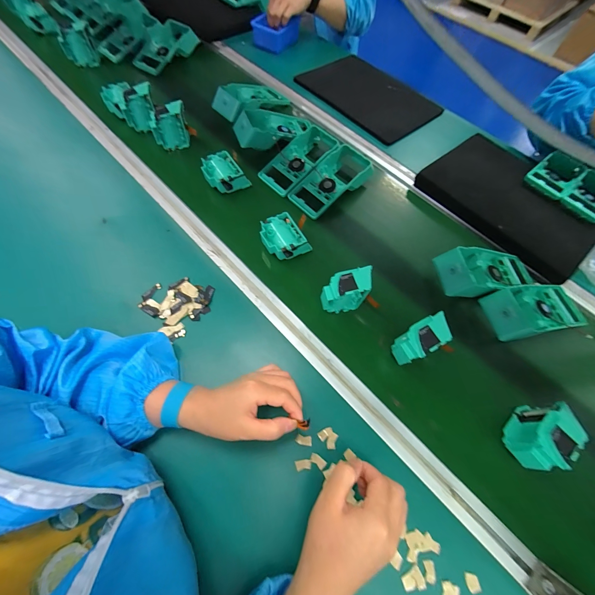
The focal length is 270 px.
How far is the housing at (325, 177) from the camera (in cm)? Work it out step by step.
Edge pixels: (359, 153), (303, 213)
Physical span ≈ 17.0 cm
Span in the image = √((359 - 303)² + (213 - 153)²) = 82 px
Distance from the camera = focal length × physical span / span in the image = 270 × 17.0 / 82 = 56.0 cm
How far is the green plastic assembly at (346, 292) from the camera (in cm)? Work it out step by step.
Edge pixels: (322, 289), (371, 289)
Physical span ≈ 7.9 cm
Span in the image = 371 - 322 = 49 px
Distance from the camera = focal length × physical span / span in the image = 270 × 7.9 / 49 = 43.5 cm
